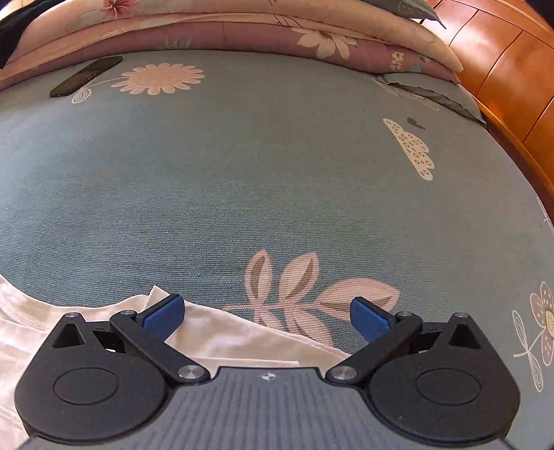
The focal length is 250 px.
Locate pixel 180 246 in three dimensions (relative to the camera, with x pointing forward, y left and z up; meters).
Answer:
(0.173, 0.061, -0.006)

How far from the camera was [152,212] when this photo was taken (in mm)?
185

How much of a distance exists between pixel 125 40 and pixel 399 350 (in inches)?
26.25

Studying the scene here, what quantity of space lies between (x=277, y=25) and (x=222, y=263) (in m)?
0.546

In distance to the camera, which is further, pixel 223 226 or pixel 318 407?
pixel 223 226

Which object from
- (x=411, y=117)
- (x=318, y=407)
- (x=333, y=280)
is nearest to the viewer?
(x=318, y=407)

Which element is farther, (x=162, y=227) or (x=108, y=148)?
(x=108, y=148)

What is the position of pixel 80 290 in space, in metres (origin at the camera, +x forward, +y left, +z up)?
(0.140, 0.128, -0.035)

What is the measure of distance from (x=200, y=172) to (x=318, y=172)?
10.9 centimetres

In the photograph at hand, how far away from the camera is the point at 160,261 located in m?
0.164

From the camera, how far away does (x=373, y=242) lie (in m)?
0.201

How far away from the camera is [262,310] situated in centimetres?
15.7

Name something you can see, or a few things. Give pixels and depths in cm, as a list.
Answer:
- bare sheet [242,173]: 22.3 cm

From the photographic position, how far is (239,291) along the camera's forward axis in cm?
16.3

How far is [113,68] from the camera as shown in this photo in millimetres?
351

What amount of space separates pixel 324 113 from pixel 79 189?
307 mm

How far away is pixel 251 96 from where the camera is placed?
317 mm

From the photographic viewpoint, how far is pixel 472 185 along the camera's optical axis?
0.302 metres
